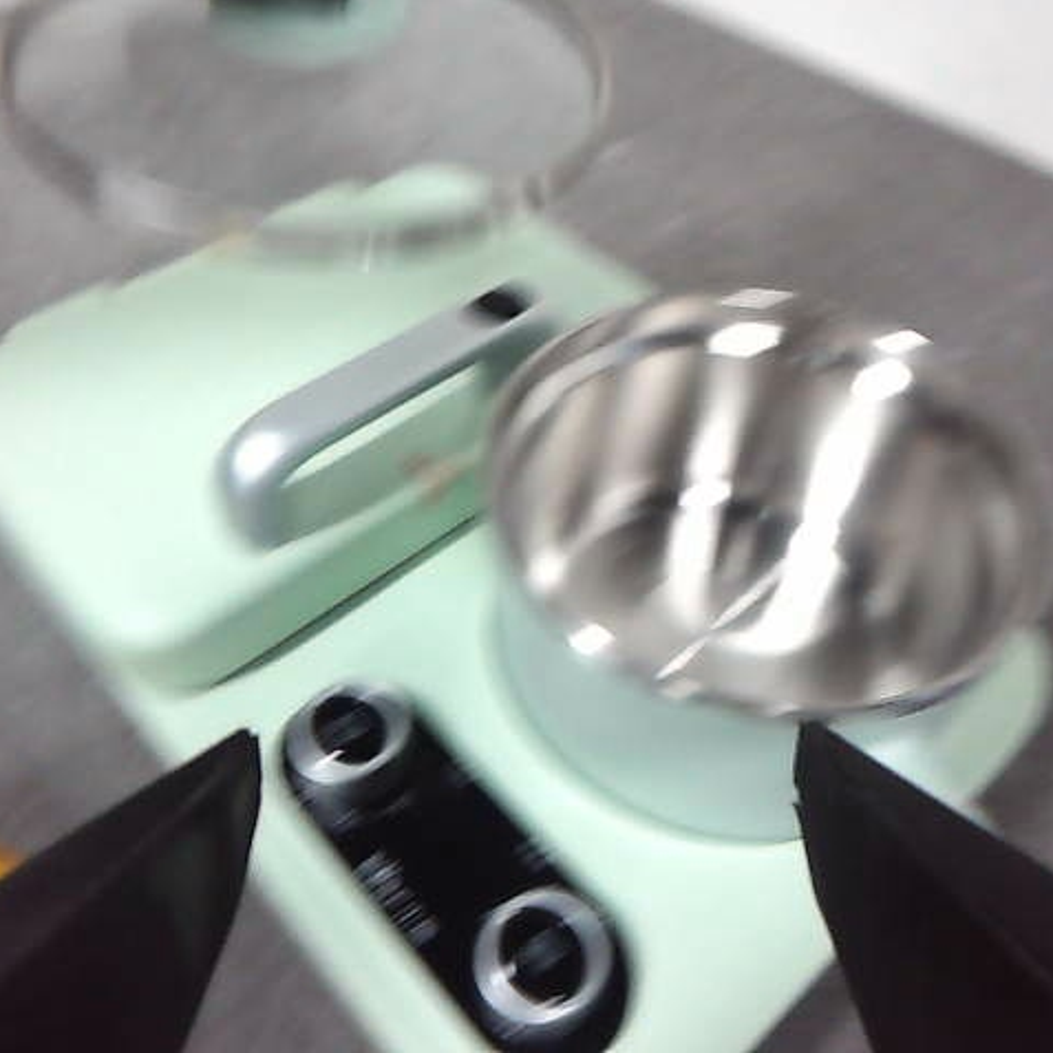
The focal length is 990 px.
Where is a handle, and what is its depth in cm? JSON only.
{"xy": [506, 318], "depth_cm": 34.5}
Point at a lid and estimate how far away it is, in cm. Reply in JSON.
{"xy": [281, 91], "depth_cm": 67.9}
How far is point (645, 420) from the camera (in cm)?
33.7
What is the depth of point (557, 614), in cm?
25.1
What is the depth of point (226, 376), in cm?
37.7
